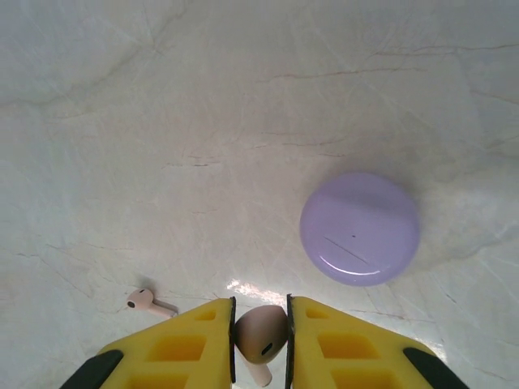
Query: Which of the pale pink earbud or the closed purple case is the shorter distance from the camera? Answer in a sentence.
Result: Weighing the pale pink earbud against the closed purple case for camera distance, the nearer is the pale pink earbud.
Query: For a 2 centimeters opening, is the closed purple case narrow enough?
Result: No.
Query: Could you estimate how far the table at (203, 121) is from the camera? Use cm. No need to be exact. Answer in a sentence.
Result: Seen from the camera, the table lies at a depth of 17 centimeters.
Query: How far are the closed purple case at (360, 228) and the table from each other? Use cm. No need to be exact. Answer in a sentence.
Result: The estimated distance from the table to the closed purple case is 10 centimeters.
